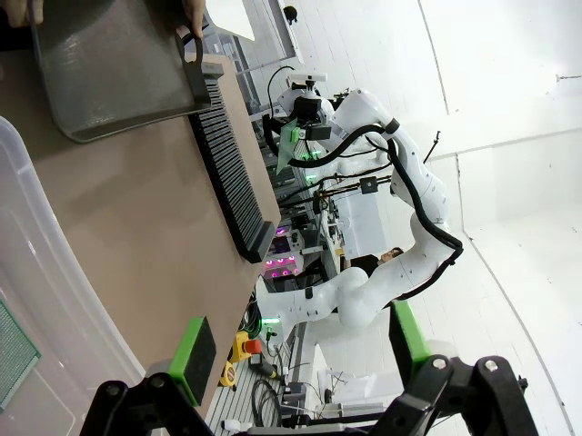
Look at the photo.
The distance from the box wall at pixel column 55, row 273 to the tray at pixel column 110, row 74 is 32.4 centimeters.
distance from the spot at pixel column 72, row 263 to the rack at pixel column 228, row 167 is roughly 57.3 centimeters
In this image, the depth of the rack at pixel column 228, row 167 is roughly 75.7 centimeters.
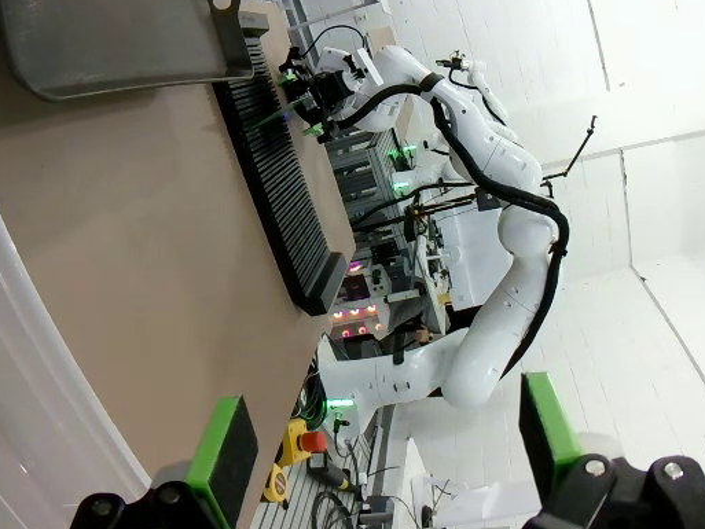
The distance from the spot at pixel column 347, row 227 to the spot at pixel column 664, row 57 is 414.2 centimeters.
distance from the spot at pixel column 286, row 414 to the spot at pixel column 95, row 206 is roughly 39.0 centimeters
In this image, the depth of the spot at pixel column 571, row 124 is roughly 404.9 centimeters.
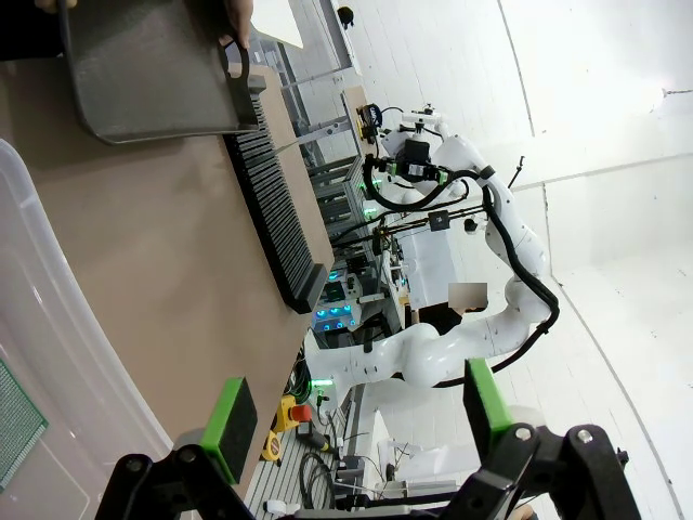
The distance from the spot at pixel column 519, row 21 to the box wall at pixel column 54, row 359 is 465.8 centimeters.
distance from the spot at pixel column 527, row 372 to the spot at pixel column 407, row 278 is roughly 177.0 centimeters
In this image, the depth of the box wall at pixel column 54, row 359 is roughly 22.5 centimeters.
